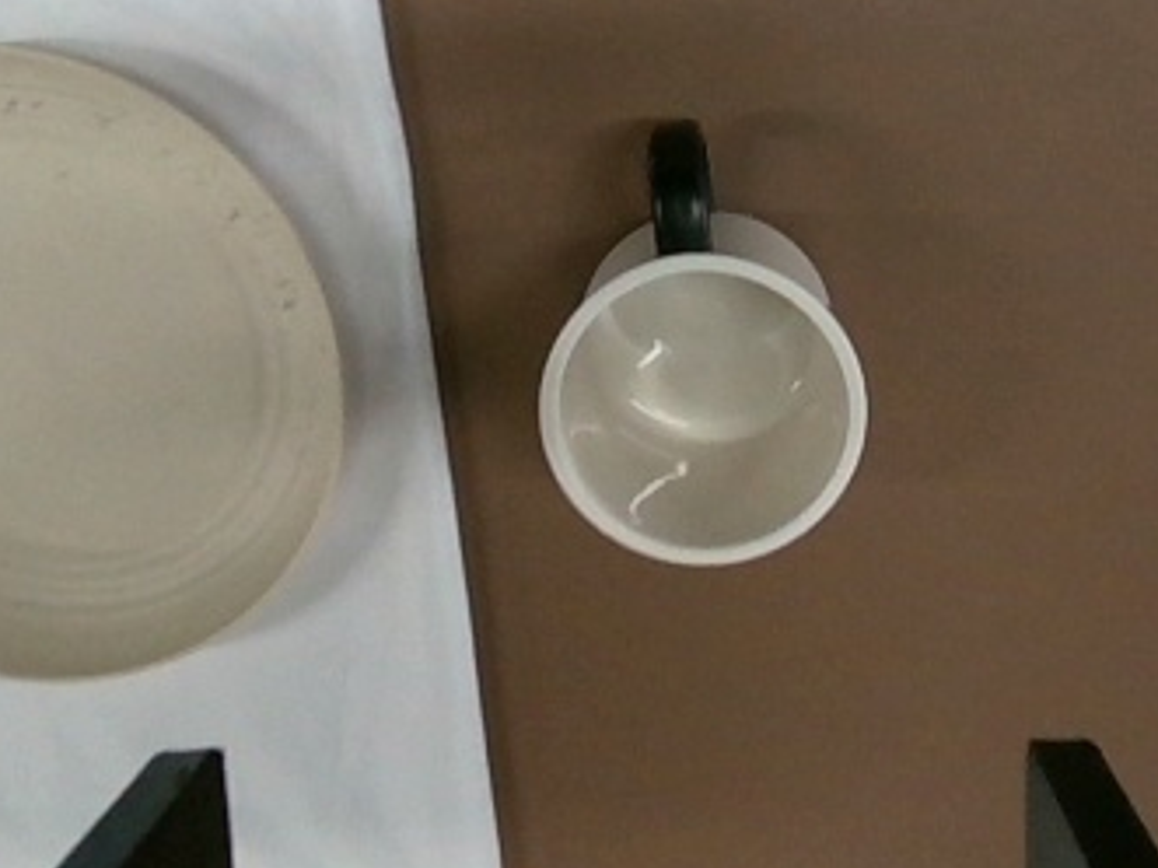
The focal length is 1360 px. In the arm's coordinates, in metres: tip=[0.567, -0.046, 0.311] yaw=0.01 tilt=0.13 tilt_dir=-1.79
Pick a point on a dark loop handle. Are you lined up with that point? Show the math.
Dark loop handle: pixel (683, 201)
Spot straight below the gripper: (704, 227)
Offset right in the picture: about -0.005 m
Offset up in the picture: about 0.020 m
Picture right, in the arm's axes = (cos(yaw), sin(yaw)) = (cos(0.01), sin(0.01)) = (1.000, 0.010)
Picture up, in the arm's axes = (-sin(yaw), cos(yaw)) = (-0.010, 1.000)
Move = offset right * picture right + offset up * picture up = -0.005 * (1.000, 0.010) + 0.020 * (-0.010, 1.000) = (-0.005, 0.020) m
New position = tip + move = (0.567, -0.046) + (-0.005, 0.020) = (0.562, -0.026) m
Length of the move = sqrt((-0.005)^2 + 0.020^2) = 0.021 m
Lined up (within 0.02 m)? 0.021 >= 0.02, so no
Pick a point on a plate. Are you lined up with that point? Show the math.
Plate: pixel (5, 337)
Spot straight below the gripper: (704, 227)
Offset right in the picture: about -0.243 m
Offset up in the picture: about -0.035 m
Picture right, in the arm's axes = (cos(yaw), sin(yaw)) = (cos(0.01), sin(0.01)) = (1.000, 0.010)
Picture up, in the arm's axes = (-sin(yaw), cos(yaw)) = (-0.010, 1.000)
Move = offset right * picture right + offset up * picture up = -0.243 * (1.000, 0.010) + (-0.035) * (-0.010, 1.000) = (-0.243, -0.037) m
New position = tip + move = (0.567, -0.046) + (-0.243, -0.037) = (0.324, -0.083) m
Length of the move = sqrt((-0.243)^2 + (-0.037)^2) = 0.246 m
Lined up (within 0.02 m)? 0.246 >= 0.02, so no
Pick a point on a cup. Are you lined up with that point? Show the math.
Cup: pixel (704, 383)
Spot straight below the gripper: (704, 227)
Offset right in the picture: about -0.002 m
Offset up in the picture: about -0.056 m
Picture right, in the arm's axes = (cos(yaw), sin(yaw)) = (cos(0.01), sin(0.01)) = (1.000, 0.010)
Picture up, in the arm's axes = (-sin(yaw), cos(yaw)) = (-0.010, 1.000)
Move = offset right * picture right + offset up * picture up = -0.002 * (1.000, 0.010) + (-0.056) * (-0.010, 1.000) = (-0.001, -0.056) m
New position = tip + move = (0.567, -0.046) + (-0.001, -0.056) = (0.566, -0.102) m
Length of the move = sqrt((-0.001)^2 + (-0.056)^2) = 0.056 m
Lined up (within 0.02 m)? 0.056 >= 0.02, so no
